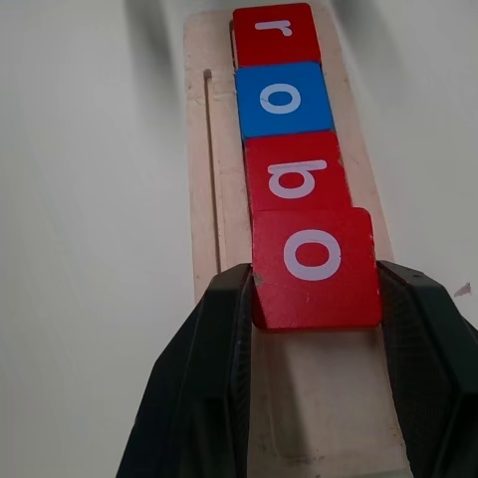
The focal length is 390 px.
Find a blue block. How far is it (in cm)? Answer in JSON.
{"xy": [282, 99], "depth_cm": 13.6}
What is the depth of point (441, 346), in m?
0.063
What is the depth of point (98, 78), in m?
0.154
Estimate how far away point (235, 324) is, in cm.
7.0
